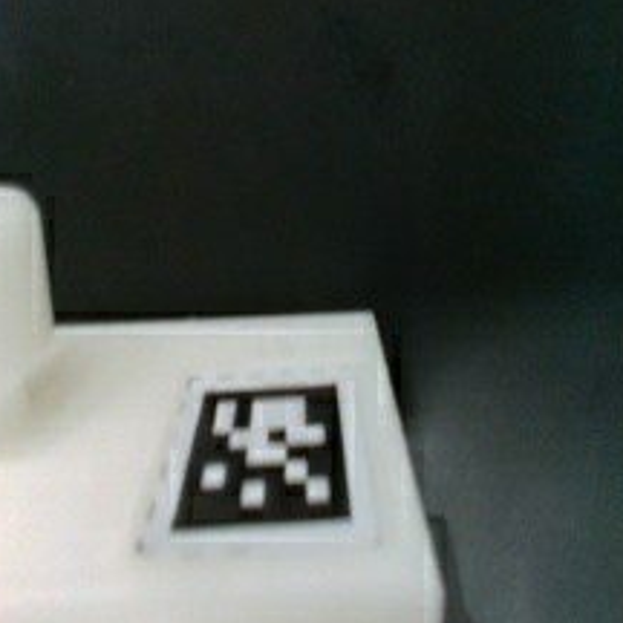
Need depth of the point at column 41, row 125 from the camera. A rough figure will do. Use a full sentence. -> The depth of the point at column 41, row 125 is 80 mm.
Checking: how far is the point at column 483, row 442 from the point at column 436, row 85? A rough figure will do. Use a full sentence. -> The distance from the point at column 483, row 442 to the point at column 436, row 85 is 41 mm.
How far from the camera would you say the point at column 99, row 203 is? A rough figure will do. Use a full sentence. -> Relative to the camera, the point at column 99, row 203 sits at a depth of 82 mm.
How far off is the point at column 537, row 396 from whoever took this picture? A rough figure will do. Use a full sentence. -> The point at column 537, row 396 appears at a camera distance of 91 mm.
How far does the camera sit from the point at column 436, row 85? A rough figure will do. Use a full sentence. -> In this image, the depth of the point at column 436, row 85 is roughly 80 mm.
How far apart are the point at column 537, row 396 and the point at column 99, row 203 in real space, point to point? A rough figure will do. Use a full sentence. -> Measured point to point, the point at column 537, row 396 and the point at column 99, row 203 are 86 mm apart.
